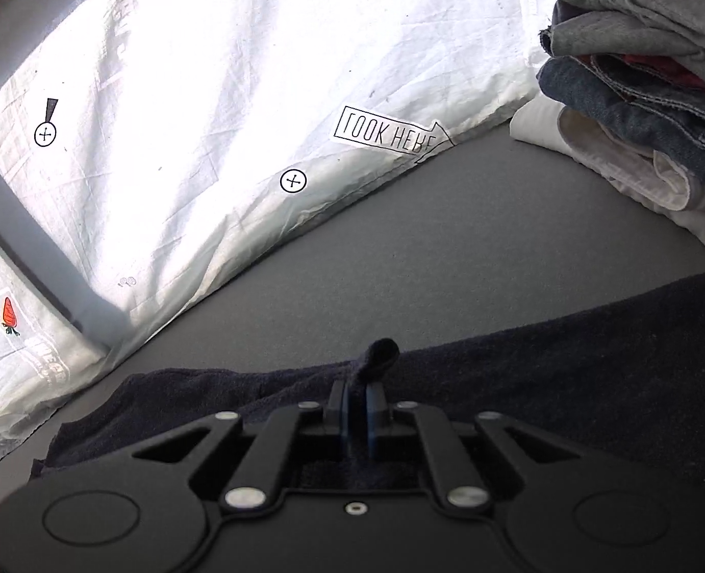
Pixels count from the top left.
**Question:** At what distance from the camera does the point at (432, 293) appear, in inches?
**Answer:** It's 10.6 inches away.

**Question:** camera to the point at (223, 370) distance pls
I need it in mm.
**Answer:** I'd estimate 300 millimeters.

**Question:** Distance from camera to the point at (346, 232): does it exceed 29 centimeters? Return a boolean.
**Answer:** True

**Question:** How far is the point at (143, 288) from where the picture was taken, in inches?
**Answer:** Close to 16.4 inches.

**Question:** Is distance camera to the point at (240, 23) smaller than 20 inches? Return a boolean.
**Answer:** True

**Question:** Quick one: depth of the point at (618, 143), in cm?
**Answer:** I'd say 22.1 centimeters.

